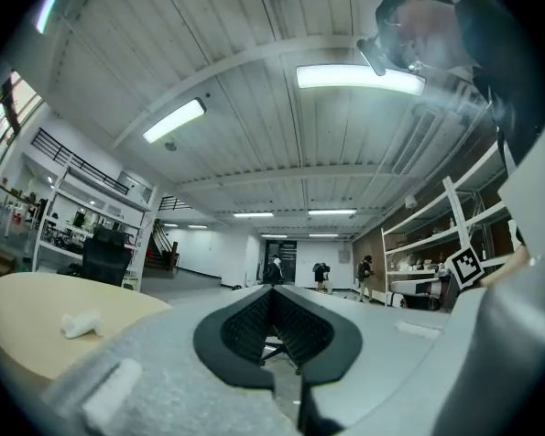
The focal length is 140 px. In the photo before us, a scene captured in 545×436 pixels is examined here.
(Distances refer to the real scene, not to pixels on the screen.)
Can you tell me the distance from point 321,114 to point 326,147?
60.3 centimetres

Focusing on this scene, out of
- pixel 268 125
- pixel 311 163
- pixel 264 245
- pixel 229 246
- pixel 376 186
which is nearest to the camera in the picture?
pixel 268 125

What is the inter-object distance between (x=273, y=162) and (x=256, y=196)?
1.432 m

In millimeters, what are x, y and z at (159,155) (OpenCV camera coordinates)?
(-2344, -1316, 2252)

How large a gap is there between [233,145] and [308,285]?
584.1 centimetres

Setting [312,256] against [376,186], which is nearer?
[376,186]

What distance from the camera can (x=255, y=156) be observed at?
233.1 cm

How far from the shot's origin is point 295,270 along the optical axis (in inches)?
227.58

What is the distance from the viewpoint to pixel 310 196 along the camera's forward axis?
3.535 m

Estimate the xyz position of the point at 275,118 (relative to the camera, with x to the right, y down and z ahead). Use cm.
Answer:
(4.1, -132.9, 161.5)

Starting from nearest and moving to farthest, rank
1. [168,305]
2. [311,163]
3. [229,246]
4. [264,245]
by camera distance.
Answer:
[168,305] < [311,163] < [229,246] < [264,245]

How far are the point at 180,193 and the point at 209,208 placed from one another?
1288 mm

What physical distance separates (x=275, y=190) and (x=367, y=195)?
2393 mm

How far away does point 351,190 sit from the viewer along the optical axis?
300.1 cm

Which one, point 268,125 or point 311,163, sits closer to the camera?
point 268,125

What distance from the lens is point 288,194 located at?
3.505 metres

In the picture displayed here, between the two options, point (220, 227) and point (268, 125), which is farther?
point (220, 227)

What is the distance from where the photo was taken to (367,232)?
4.720 metres

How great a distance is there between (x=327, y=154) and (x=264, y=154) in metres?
1.075

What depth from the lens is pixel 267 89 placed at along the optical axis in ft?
4.043

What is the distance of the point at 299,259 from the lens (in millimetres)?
5875

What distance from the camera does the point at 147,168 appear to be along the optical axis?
8.243ft

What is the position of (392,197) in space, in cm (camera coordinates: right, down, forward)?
(319.5, -54.7, 300.7)
